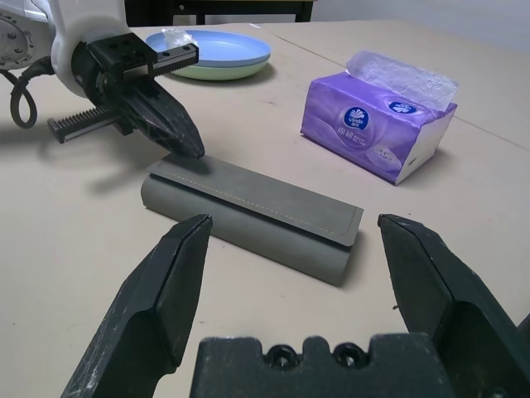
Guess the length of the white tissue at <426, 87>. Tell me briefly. Physically, the white tissue at <426, 87> is about 4.1 inches in length.
